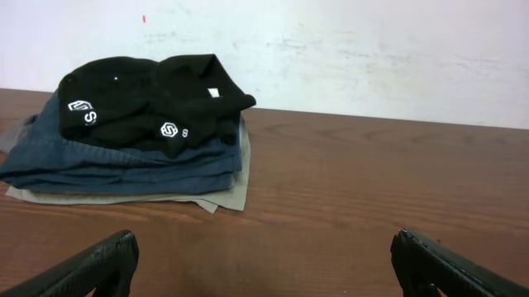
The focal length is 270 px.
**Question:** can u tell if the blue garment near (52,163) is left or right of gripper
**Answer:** Left

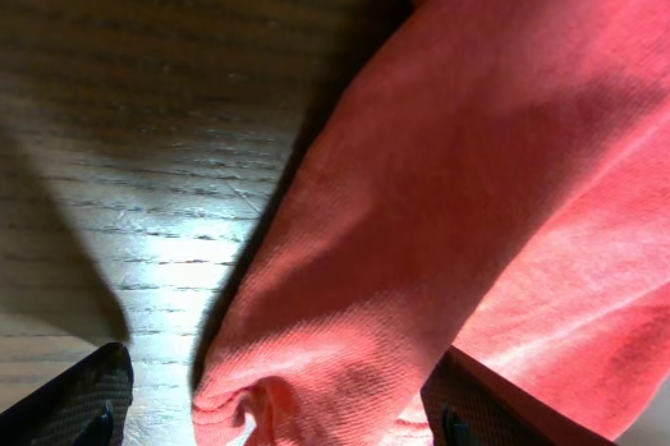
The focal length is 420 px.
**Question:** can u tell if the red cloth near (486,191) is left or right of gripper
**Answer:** Right

